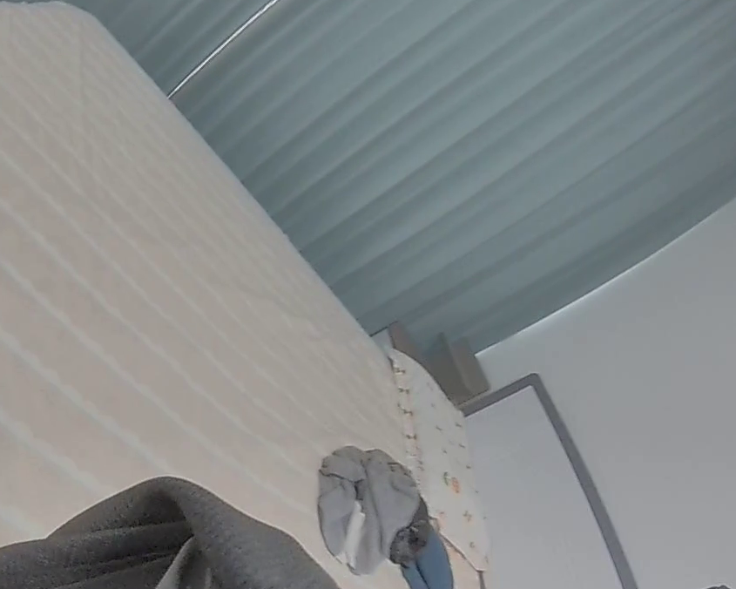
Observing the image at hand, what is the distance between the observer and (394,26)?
143.1 cm

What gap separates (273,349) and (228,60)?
1.091 m

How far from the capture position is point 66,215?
1.739ft

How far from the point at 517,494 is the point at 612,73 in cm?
152.8

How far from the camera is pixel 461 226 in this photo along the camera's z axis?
183.0cm

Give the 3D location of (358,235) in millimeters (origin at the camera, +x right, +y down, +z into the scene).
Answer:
(-34, -232, 1805)

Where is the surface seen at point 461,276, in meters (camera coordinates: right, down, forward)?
(0.394, -0.075, 1.954)

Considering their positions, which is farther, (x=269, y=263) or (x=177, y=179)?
(x=269, y=263)

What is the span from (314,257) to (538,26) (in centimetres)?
120.2

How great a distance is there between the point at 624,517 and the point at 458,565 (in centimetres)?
52.4

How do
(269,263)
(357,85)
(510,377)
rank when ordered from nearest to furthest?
(269,263) < (357,85) < (510,377)

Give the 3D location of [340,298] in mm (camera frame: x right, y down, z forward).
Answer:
(-117, 16, 1943)

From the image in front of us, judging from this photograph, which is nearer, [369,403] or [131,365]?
[131,365]

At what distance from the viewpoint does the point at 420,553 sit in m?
0.910

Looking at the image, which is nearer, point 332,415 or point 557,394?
point 332,415

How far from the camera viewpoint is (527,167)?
173.4 cm

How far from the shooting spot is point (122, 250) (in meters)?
0.611

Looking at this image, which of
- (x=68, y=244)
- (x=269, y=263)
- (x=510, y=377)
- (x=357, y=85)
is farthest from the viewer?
(x=510, y=377)

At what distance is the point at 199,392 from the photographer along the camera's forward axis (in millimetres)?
610

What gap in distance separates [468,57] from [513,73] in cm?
17.7

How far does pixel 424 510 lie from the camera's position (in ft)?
3.073

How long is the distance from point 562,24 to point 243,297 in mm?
1477

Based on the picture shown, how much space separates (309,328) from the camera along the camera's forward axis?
115.5 cm
